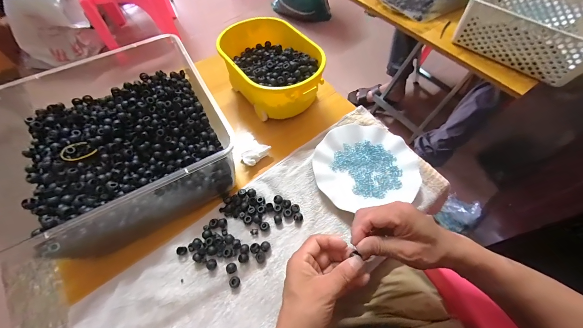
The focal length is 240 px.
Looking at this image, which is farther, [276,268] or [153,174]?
[153,174]

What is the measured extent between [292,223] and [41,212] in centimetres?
35.7

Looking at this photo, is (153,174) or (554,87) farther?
(554,87)

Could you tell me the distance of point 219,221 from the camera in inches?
15.66

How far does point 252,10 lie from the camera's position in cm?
181.3

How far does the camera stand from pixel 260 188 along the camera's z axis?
1.442ft

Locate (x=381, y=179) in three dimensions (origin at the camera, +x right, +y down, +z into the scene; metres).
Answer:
(0.160, 0.027, 0.438)

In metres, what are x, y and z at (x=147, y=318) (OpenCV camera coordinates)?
(-0.200, 0.214, 0.340)

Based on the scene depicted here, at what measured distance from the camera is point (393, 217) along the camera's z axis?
29.2 cm

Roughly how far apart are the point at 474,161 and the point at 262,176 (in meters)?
0.893

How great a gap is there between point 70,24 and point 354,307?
1752 mm

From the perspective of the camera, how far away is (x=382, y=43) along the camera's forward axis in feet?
5.077

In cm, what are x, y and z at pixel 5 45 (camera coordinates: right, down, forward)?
(-161.9, -67.3, 138.6)

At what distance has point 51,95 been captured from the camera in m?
0.921

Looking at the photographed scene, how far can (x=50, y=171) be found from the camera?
369 mm

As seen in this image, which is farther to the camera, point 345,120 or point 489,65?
point 489,65

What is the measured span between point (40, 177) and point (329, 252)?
435 millimetres

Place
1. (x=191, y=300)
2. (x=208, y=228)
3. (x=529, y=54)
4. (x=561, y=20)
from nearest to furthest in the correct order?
1. (x=191, y=300)
2. (x=208, y=228)
3. (x=529, y=54)
4. (x=561, y=20)

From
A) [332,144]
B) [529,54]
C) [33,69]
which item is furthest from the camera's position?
[33,69]

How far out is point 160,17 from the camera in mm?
1309

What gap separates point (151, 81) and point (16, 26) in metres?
1.406

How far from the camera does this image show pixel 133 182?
0.397 m

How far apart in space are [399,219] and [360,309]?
7.37 inches
